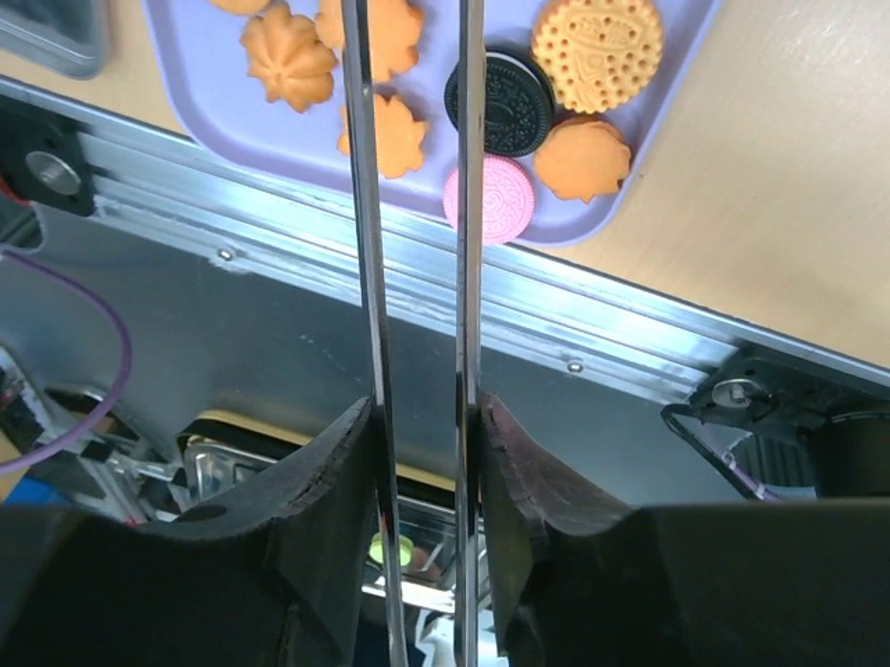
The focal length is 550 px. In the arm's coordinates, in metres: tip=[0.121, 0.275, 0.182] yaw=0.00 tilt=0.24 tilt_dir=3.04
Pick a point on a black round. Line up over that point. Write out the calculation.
Black round: pixel (501, 100)
Going straight down, the gripper lands at: (509, 153)
Error right in the picture ≈ -0.005 m
Error up in the picture ≈ 0.024 m
Picture right, in the arm's axes = (cos(yaw), sin(yaw)) = (cos(0.00), sin(0.00)) = (1.000, 0.000)
Picture up, in the arm's axes = (-sin(yaw), cos(yaw)) = (0.000, 1.000)
Move = error right · picture right + error up · picture up = -0.005 · (1.000, 0.000) + 0.024 · (0.000, 1.000) = (-0.005, 0.024) m
New position = tip + move = (0.121, 0.275) + (-0.005, 0.024) = (0.116, 0.299) m
Length of the move = √((-0.005)² + 0.024²) = 0.025 m
Lined up already (within 0.02 m)? 0.025 ≥ 0.02, so no
